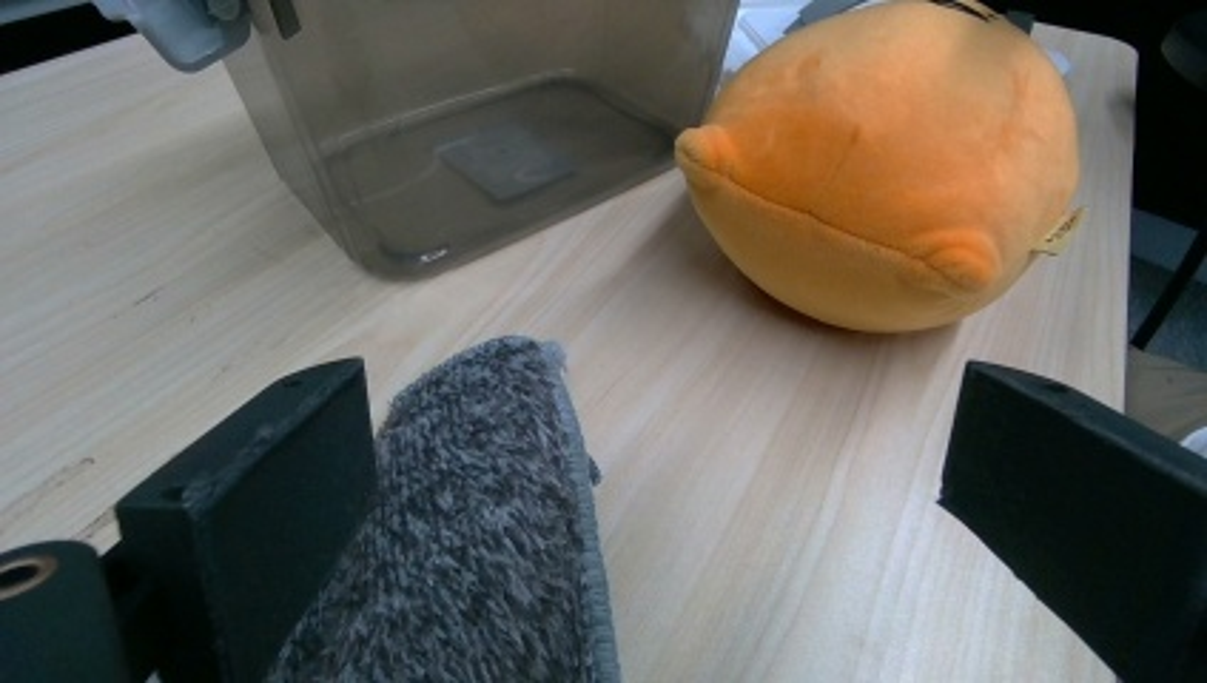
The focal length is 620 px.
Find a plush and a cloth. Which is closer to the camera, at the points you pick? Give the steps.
Plush: at (883, 157), depth ~ 18.5 cm
Cloth: at (468, 542), depth ~ 12.5 cm
Depths: 12.5 < 18.5
Closer: cloth
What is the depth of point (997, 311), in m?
0.259
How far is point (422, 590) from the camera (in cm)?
12.0
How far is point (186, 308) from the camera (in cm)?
24.5
